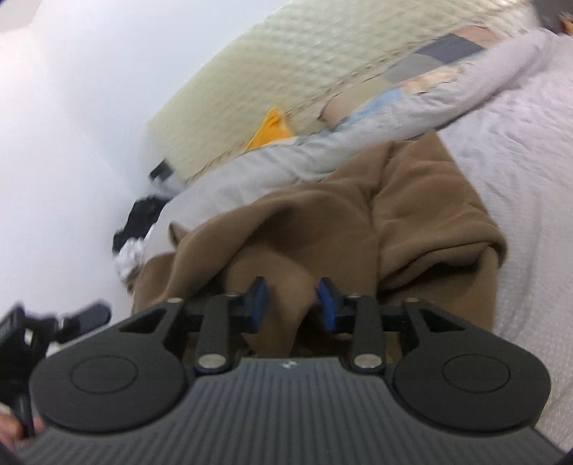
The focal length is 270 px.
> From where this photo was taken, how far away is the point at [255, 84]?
0.831 m
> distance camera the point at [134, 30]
0.792 m
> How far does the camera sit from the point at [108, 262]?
1.127 m
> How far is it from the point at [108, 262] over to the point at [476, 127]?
1.514 m
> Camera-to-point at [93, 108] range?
1.032 m
